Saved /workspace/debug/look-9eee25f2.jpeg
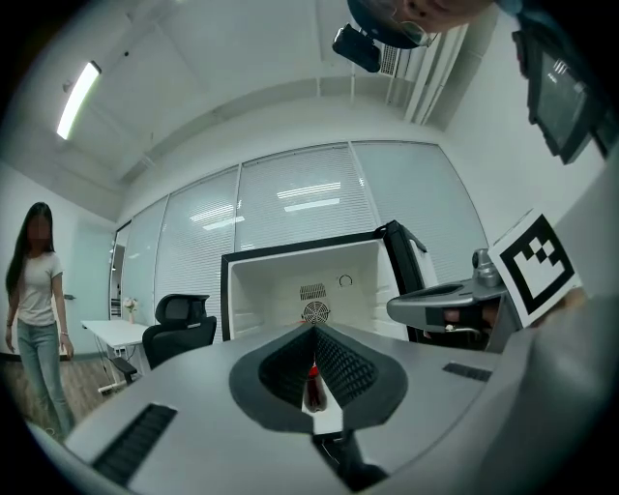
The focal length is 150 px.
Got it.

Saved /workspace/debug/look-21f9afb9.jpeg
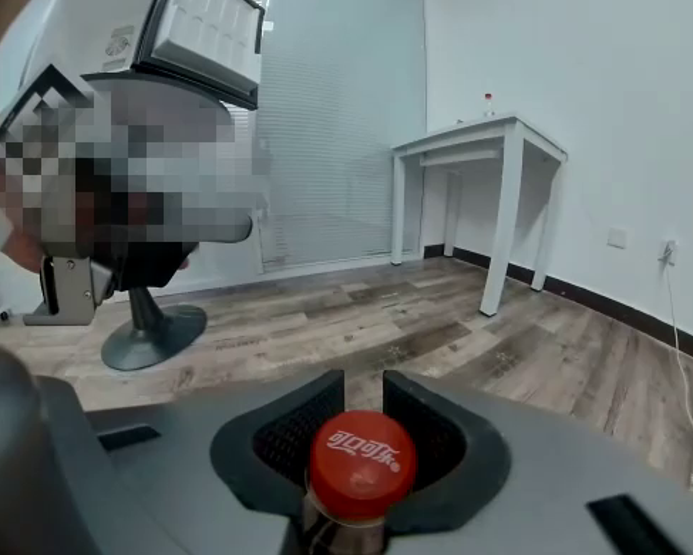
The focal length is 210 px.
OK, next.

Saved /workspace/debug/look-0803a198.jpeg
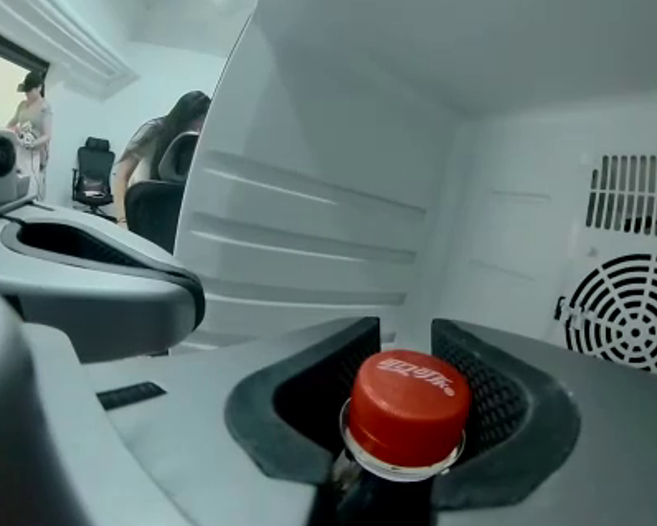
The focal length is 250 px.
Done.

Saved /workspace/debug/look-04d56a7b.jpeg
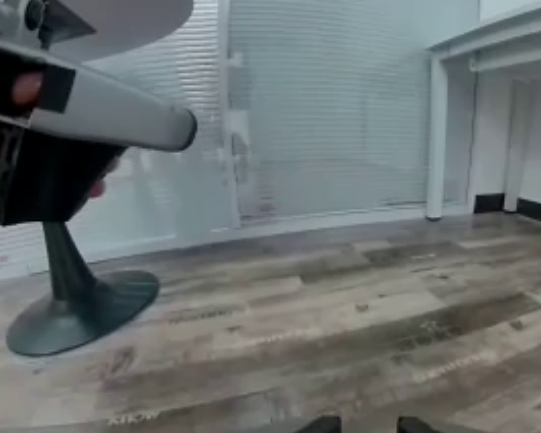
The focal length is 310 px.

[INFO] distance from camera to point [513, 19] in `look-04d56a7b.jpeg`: 62.9 centimeters
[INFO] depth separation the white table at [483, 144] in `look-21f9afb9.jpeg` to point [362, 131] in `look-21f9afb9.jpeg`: 40.9 centimeters
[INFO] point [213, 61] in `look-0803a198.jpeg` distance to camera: 266.3 centimeters
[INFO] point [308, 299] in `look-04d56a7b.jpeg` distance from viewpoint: 68.1 centimeters
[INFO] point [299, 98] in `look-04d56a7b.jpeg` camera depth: 112.8 centimeters
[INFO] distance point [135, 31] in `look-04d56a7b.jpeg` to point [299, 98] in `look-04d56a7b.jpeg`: 57.8 centimeters
